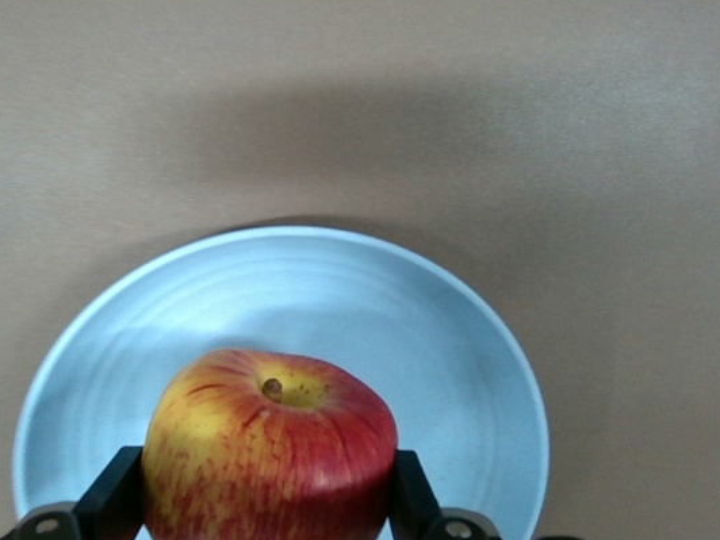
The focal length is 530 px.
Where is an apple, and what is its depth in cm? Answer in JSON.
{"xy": [271, 468], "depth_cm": 12.5}
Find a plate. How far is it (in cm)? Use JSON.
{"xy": [310, 279], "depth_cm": 18.8}
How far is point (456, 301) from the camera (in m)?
0.19
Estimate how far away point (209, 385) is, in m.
0.14
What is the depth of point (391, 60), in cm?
18.3
